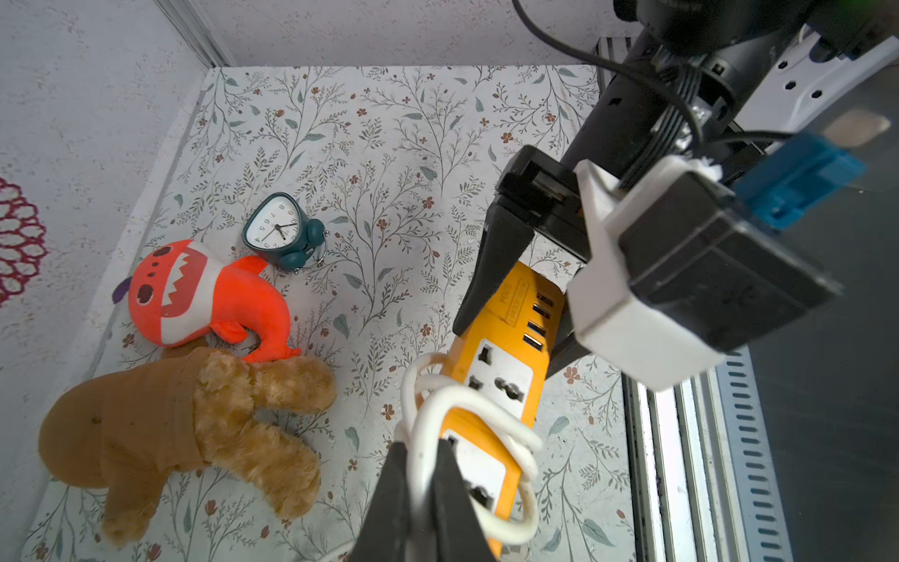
Suppose the image is a map with north at the bottom. Is the teal alarm clock north of the brown plush toy seen at 160,418?
no
If you swept your eyes down from the top edge of the picture, which of the teal alarm clock or the brown plush toy seen at 160,418 would you come to first?
the teal alarm clock
